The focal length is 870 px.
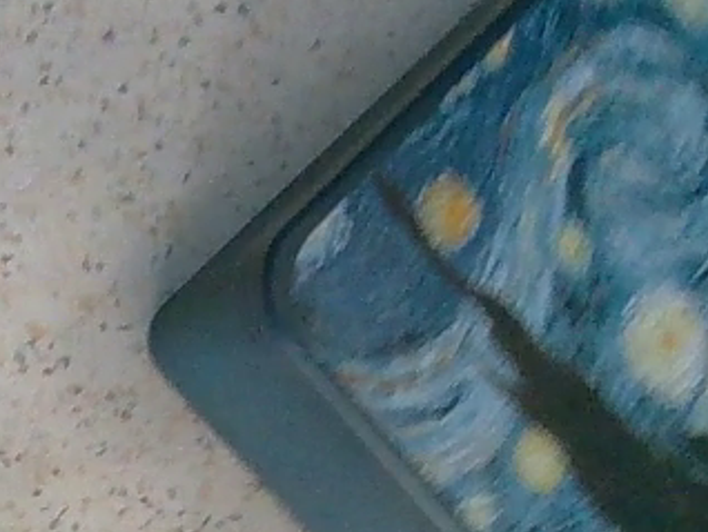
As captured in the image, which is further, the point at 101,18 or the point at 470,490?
the point at 101,18

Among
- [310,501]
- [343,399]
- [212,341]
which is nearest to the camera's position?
[343,399]

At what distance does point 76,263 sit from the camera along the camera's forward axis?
0.197 metres

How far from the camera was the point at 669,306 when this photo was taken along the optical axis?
0.613 feet

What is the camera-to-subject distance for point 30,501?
0.597ft

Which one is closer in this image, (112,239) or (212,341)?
(212,341)

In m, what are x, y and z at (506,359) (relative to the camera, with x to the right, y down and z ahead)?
(0.027, 0.017, 0.162)

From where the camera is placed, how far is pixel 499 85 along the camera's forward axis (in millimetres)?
172

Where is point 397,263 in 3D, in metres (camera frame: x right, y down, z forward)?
(0.007, 0.000, 0.154)

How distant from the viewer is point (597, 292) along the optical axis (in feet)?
0.581

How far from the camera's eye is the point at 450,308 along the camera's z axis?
0.517ft

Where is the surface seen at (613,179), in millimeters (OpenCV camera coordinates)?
(51, -17, 185)

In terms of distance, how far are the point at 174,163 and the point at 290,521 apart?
0.095 metres

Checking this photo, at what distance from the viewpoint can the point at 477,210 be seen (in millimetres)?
165

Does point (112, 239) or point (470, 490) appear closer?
point (470, 490)

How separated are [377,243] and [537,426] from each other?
46 millimetres

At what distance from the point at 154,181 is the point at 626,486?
0.412ft

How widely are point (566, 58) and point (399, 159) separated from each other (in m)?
0.047

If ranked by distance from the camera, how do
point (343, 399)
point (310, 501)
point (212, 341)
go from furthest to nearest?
point (310, 501) > point (212, 341) > point (343, 399)

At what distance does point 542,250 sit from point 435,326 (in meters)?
0.030

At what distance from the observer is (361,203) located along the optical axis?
5.99 inches

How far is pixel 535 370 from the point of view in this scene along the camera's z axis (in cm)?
16.5

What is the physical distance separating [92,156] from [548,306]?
0.109 m
